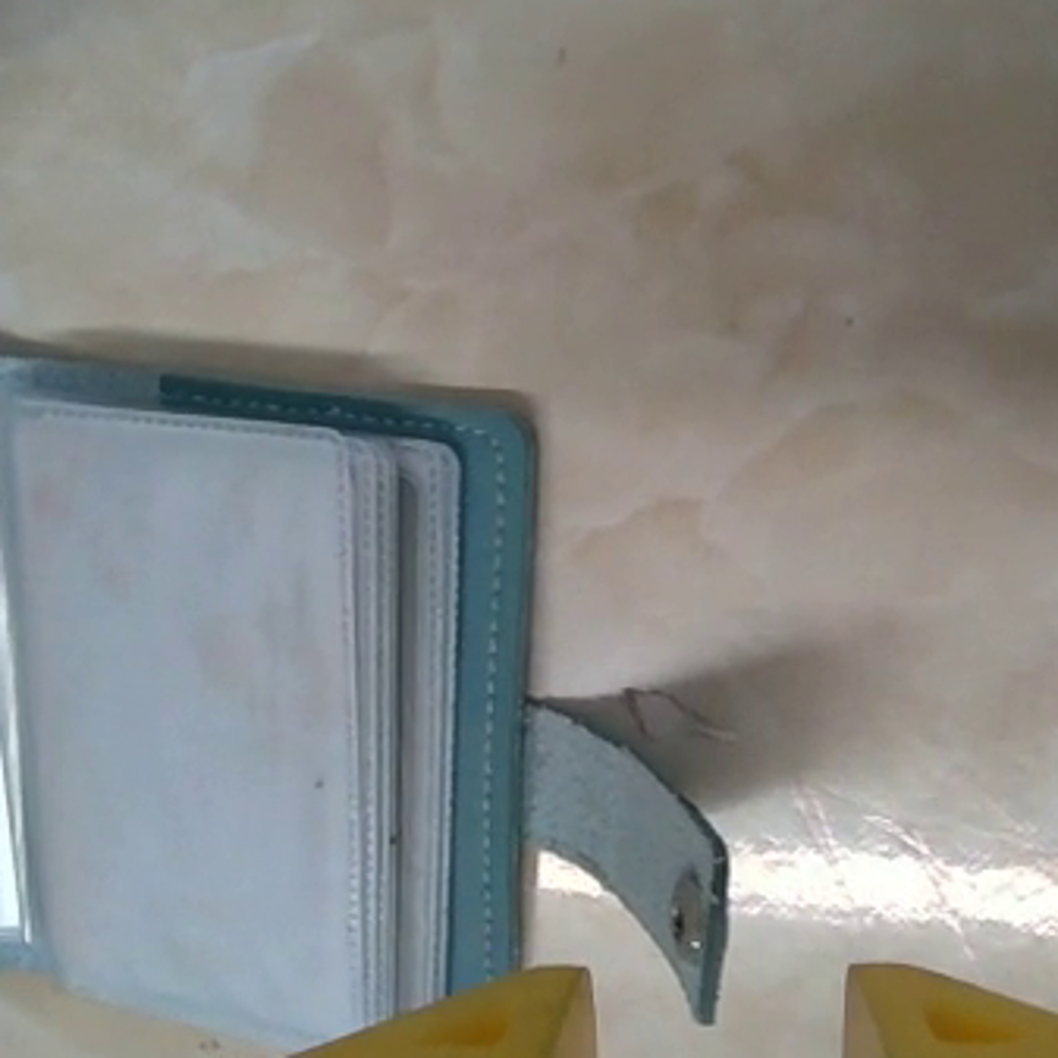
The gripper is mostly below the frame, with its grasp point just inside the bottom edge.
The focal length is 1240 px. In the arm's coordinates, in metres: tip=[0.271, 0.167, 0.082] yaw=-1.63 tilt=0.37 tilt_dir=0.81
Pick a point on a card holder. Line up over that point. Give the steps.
Card holder: pixel (193, 629)
Where the gripper would land: (875, 706)
Gap right in the image ≈ -0.094 m
Gap up in the image ≈ 0.007 m
Image right, in the arm's axes = (cos(yaw), sin(yaw)) = (cos(-1.63), sin(-1.63)) = (-0.059, -0.998)
Image up, in the arm's axes = (-sin(yaw), cos(yaw)) = (0.998, -0.059)
Move = gap right × image right + gap up × image up = -0.094 × (-0.059, -0.998) + 0.007 × (0.998, -0.059) = (0.013, 0.093) m
Goal = tip + move = (0.271, 0.167) + (0.013, 0.093) = (0.284, 0.260) m
Distance to move = √(0.013² + 0.093²) = 0.094 m
Lined up already (within 0.02 m)? 0.094 ≥ 0.02, so no
